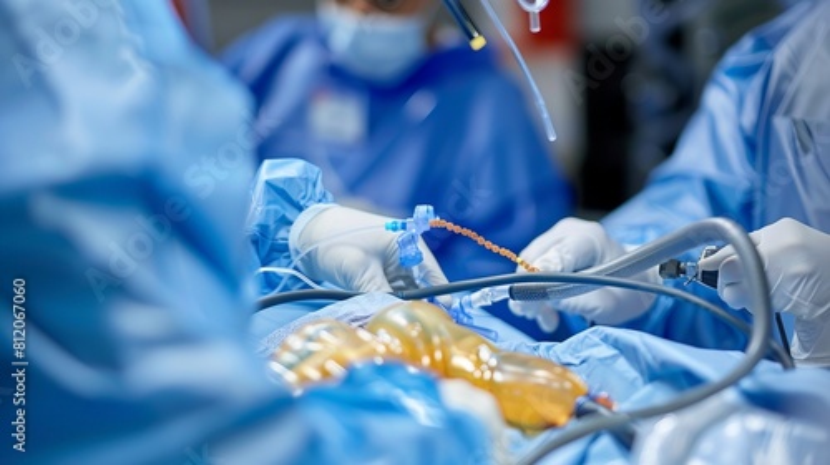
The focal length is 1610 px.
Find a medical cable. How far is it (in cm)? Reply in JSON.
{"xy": [532, 278], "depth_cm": 124.0}
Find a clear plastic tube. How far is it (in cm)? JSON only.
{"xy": [291, 273], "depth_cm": 133.4}
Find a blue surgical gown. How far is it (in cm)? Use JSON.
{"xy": [410, 140], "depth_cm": 240.9}
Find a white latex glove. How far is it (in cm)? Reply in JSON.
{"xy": [356, 251], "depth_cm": 134.3}
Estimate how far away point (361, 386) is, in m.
1.06
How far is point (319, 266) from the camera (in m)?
1.35
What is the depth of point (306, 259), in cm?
134.3
